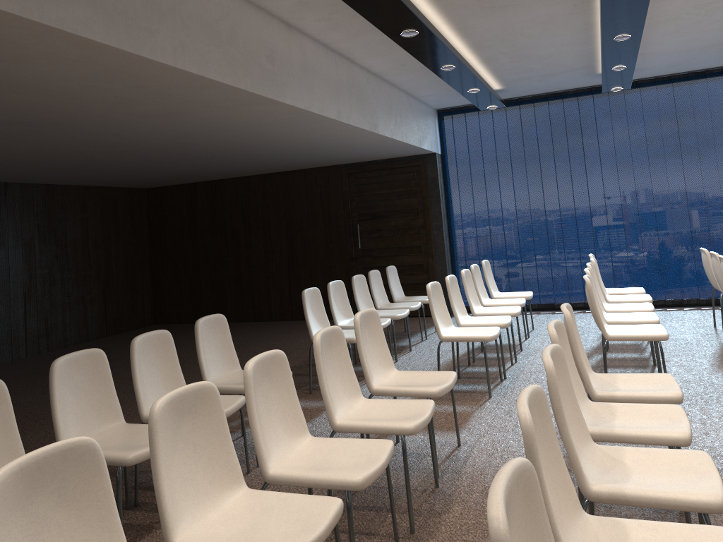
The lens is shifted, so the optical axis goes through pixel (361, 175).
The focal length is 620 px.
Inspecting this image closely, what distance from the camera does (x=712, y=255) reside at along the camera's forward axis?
20.3 feet

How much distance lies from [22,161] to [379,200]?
497 centimetres

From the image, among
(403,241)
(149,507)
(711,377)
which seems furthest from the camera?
(403,241)

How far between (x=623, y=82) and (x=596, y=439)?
583 centimetres

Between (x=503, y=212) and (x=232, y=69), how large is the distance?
5.89m

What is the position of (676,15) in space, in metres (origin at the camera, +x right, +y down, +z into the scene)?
(2.95, -1.50, 5.81)

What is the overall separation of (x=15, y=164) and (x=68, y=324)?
3360 millimetres

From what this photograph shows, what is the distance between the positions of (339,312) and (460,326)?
1.34 metres

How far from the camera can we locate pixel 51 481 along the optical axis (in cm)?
168

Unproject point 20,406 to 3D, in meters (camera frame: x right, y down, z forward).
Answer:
(-3.23, 2.19, 5.86)

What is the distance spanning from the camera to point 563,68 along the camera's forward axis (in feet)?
24.8

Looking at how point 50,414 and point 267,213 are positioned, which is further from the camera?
point 267,213

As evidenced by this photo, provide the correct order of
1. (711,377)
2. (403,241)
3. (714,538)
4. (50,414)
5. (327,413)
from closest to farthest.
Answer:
(714,538) < (327,413) < (711,377) < (50,414) < (403,241)

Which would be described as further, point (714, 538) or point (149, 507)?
point (149, 507)

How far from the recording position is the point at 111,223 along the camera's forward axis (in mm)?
10421

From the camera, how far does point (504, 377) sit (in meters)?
5.43

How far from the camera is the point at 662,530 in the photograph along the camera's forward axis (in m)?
1.80

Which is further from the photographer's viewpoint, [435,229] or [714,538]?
[435,229]

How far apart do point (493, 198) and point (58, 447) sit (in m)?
8.07

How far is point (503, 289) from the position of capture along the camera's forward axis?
9.14 m

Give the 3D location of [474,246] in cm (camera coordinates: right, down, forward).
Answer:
(170, 107, 934)

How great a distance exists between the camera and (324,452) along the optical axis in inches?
107

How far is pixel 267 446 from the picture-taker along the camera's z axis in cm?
258
